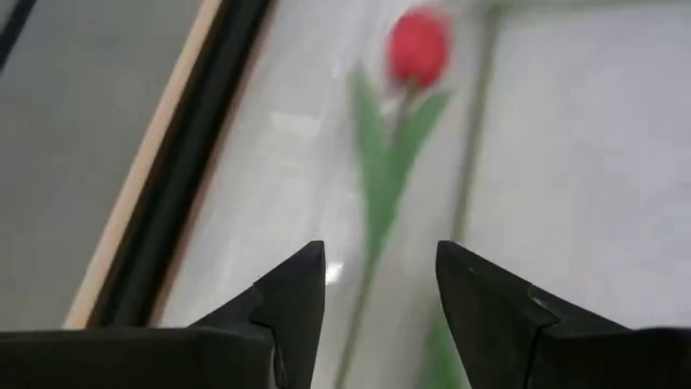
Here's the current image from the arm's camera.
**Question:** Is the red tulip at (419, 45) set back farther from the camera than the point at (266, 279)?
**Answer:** Yes

